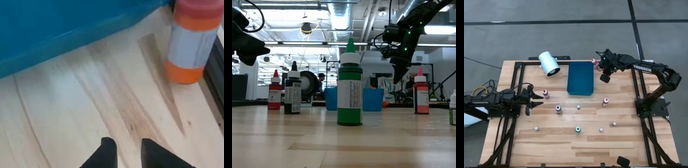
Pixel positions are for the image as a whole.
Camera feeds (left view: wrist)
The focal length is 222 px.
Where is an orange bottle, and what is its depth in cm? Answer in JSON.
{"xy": [196, 33], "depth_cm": 17.5}
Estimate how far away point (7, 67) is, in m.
0.155
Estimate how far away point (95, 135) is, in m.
0.209
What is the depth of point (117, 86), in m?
0.213
